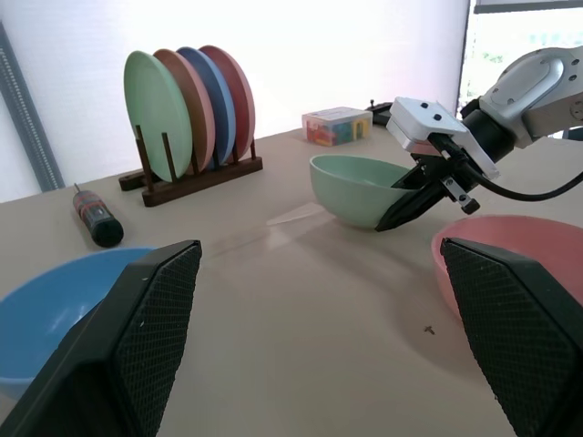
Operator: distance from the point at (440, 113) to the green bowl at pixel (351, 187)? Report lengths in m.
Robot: It's about 0.106 m.
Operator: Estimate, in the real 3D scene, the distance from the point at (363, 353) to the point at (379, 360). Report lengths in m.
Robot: Around 0.012 m.
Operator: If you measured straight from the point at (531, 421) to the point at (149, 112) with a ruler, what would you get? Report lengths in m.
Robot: Just about 0.570 m.
